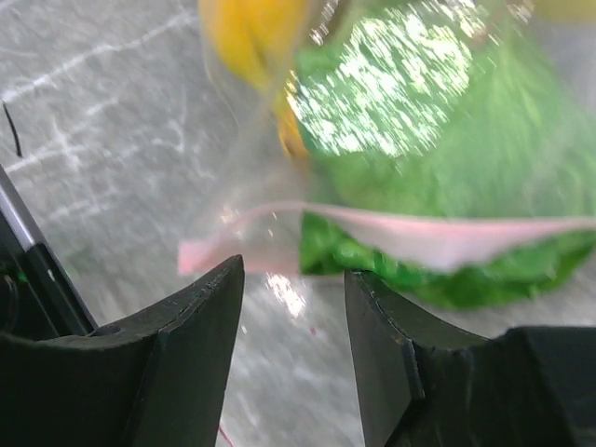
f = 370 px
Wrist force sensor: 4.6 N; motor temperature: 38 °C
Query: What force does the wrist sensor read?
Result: The wrist force sensor reads 4.6 N.
Query: Give the 3D distance separating point [104, 124] and the pink zip strip at [447, 237]. Tell me briefly.
Result: roughly 24.7 cm
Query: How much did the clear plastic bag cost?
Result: I can't tell the bag's price from a photo.
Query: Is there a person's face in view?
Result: No, there isn't.
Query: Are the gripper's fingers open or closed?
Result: The gripper's fingers are open, with a gap between them.
